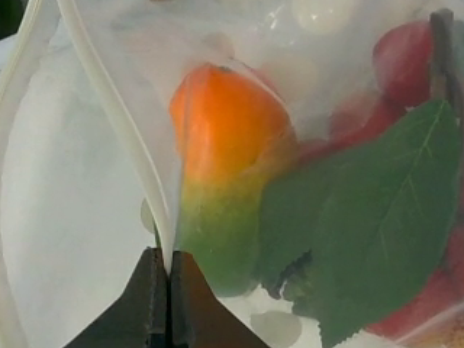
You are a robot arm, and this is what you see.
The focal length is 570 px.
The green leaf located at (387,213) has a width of 1.8 inches.
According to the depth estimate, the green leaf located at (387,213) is 8.1 inches from the camera.
